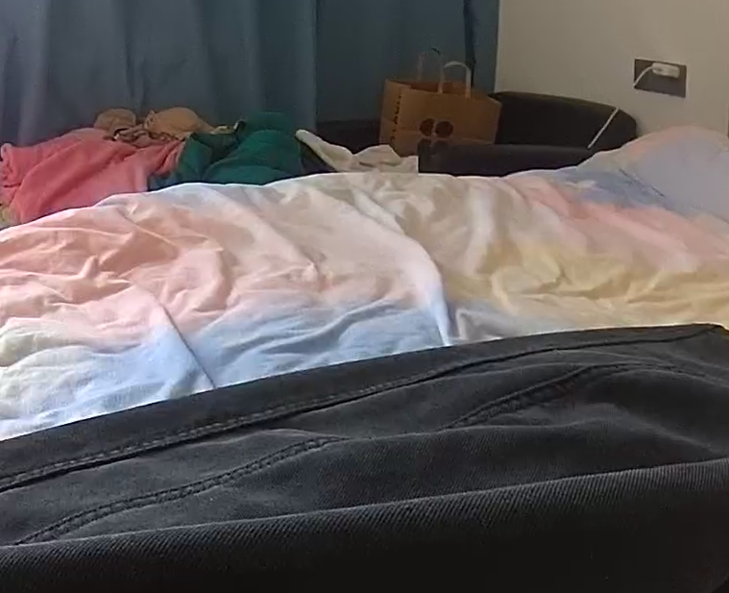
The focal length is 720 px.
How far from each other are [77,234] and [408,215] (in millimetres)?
354

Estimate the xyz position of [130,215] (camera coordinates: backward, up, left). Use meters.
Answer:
(-0.745, 0.093, 0.247)

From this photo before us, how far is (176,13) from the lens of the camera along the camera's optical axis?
5.916ft

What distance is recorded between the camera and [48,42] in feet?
5.372

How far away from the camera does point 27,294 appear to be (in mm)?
563

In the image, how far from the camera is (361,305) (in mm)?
559

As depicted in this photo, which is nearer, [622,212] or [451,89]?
[622,212]

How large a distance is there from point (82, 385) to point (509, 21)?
215.2cm

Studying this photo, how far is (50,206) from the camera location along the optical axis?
1.487m

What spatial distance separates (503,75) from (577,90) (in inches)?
13.32

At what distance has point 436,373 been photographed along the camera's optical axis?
0.400 m

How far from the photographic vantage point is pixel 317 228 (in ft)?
2.410

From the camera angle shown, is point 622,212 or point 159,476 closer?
point 159,476

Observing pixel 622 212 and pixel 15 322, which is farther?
pixel 622 212

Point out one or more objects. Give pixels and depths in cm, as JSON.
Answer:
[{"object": "bed", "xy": [152, 291], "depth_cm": 57.6}]

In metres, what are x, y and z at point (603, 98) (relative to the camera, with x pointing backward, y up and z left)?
(-1.945, 0.590, -0.688)

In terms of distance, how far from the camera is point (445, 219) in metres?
0.807

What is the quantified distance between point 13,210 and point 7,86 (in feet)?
1.261
